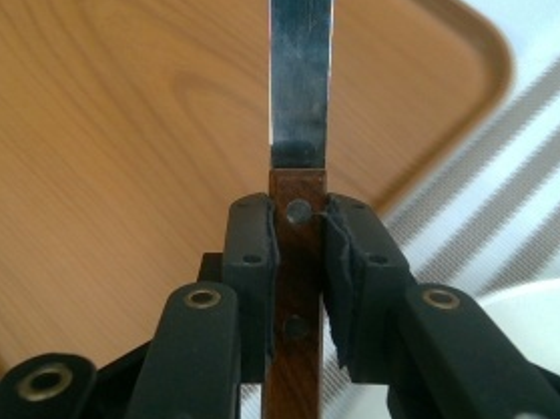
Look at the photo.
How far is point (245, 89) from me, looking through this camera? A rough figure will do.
Around 207 millimeters
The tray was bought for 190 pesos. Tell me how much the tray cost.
The tray cost 190 pesos.
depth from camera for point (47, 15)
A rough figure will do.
Around 223 millimeters
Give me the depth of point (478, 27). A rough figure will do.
Around 209 millimeters
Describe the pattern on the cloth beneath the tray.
grey and white stripes
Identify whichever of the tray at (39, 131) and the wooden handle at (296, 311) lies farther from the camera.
The tray
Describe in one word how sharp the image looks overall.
soft
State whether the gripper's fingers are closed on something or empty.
closed on a handle
